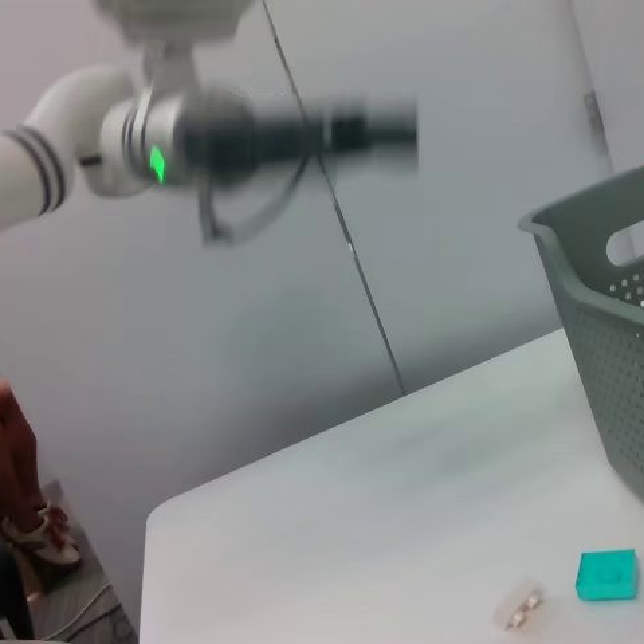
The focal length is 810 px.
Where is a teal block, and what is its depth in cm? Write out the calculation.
Location: (605, 573)
Edge pixels: (578, 577), (638, 573)
Size in the image = √((638 − 578)² + (577 − 573)²) = 60 px
Real size ≈ 3.5 cm
Distance = focal length × real size ÷ size in the image = 810 × 3.5 ÷ 60 = 47.2 cm
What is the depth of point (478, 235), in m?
0.927
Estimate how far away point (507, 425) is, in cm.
73.5
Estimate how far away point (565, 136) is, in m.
0.906
